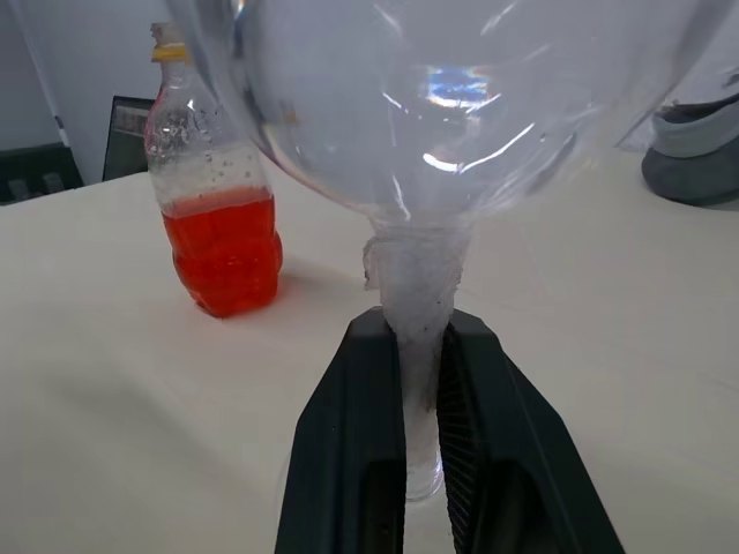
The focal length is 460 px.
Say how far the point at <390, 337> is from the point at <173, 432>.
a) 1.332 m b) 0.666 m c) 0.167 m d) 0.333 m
c

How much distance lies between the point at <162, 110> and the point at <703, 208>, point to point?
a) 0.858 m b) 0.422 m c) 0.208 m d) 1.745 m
b

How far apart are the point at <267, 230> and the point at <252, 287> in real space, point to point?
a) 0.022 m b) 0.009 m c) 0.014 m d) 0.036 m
d

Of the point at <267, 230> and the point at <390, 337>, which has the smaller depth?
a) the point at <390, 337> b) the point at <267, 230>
a

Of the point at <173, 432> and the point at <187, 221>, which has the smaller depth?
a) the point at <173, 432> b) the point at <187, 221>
a

